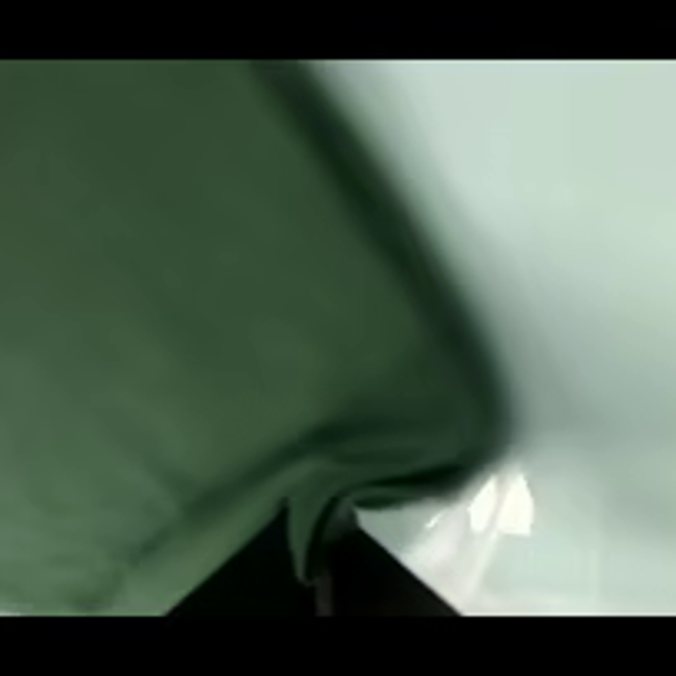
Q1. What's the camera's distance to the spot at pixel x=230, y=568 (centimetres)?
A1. 14.7 centimeters.

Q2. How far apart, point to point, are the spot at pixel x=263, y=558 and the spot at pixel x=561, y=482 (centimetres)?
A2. 6.2 centimeters.

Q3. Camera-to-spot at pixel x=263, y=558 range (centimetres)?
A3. 15.2 centimeters.

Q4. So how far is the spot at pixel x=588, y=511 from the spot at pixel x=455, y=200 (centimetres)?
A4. 6.9 centimeters.

